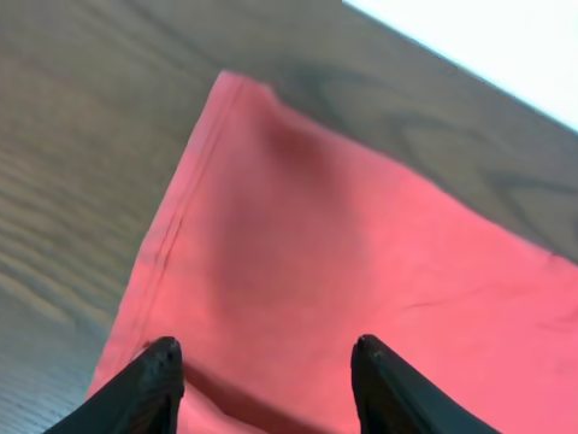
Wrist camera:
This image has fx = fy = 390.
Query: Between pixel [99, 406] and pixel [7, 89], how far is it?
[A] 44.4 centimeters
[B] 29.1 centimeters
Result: [B]
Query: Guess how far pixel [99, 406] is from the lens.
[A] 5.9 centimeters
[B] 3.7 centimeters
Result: [A]
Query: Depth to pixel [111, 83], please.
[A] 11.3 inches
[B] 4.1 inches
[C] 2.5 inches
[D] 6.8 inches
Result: [A]
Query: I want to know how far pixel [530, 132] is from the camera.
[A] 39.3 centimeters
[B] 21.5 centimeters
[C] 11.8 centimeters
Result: [A]
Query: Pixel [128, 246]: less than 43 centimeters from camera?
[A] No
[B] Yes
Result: [B]
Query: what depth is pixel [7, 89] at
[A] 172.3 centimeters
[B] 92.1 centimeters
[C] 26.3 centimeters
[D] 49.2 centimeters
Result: [C]
